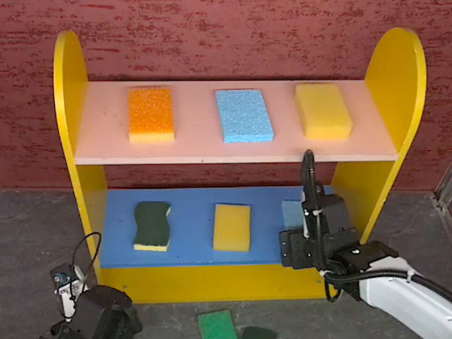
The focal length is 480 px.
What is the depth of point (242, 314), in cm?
101.7
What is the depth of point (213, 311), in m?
1.004
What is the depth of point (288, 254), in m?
0.865
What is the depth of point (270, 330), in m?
0.998
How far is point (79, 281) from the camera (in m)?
0.712
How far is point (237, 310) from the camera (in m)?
1.021
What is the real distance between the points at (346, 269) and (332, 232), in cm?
6.7
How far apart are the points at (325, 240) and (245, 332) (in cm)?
34.1
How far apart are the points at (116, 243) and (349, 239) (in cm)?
45.5
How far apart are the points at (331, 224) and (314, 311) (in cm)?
37.1
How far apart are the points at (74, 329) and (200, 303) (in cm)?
46.0
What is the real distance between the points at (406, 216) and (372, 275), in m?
0.662
